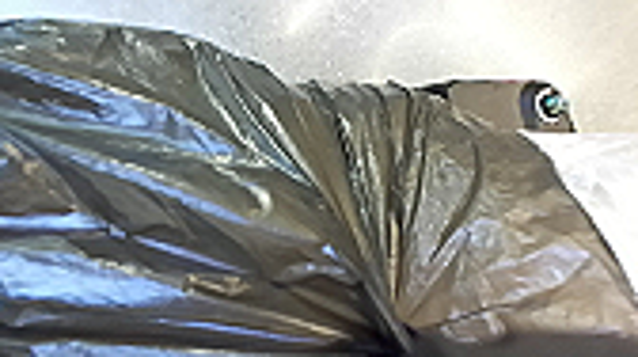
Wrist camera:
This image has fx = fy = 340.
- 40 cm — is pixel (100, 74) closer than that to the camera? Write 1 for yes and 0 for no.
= 1
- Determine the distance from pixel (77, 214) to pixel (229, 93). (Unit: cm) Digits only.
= 7.5
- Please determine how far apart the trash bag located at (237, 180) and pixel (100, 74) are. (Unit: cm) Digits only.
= 7.9
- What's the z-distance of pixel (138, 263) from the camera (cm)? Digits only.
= 12.6
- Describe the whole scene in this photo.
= A dark, shiny sheet of crinkled plastic, like a trash bag, fills most of the view, with its folds gathering toward the lower middle. Behind it at the upper right is a brownish-grey object with a dark round end that has a pale ring and a bluish centre. The background is a pale, plain surface.
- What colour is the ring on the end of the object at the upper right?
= The ring is white.
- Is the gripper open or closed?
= It's not possible to tell, because no gripper fingers can be clearly made out in the photo.
